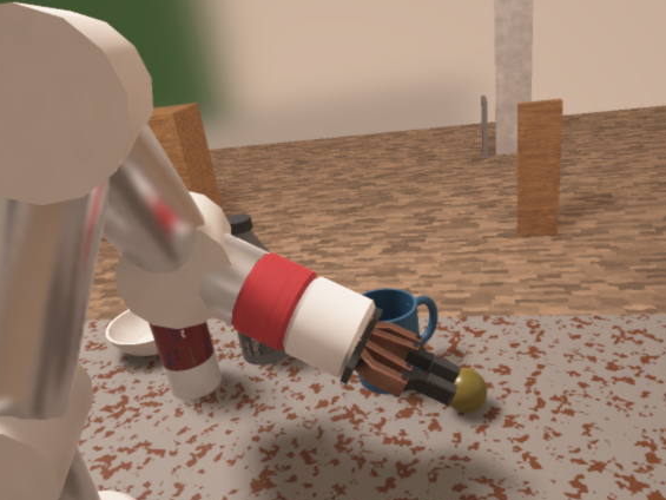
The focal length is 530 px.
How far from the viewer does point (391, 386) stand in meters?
0.386

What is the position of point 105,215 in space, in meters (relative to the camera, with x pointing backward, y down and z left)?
(-0.313, -0.020, 0.135)

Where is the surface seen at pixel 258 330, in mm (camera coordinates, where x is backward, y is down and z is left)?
(-405, 62, 57)

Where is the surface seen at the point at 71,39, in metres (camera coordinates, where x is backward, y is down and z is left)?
(-0.232, -0.091, 0.114)

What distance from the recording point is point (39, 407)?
1.042 ft

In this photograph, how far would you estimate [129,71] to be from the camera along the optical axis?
0.271 meters

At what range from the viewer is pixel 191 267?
40.2 cm

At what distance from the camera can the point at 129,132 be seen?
250 millimetres

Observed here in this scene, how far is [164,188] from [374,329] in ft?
0.640

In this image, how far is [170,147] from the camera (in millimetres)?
2730

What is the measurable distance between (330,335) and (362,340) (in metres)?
0.032

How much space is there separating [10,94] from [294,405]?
1.364 feet

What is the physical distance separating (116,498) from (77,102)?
339 mm

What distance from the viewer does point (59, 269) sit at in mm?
288

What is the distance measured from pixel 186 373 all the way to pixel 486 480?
329 mm

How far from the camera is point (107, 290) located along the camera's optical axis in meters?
2.514

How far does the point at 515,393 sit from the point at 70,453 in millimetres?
404

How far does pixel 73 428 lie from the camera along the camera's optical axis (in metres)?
0.350
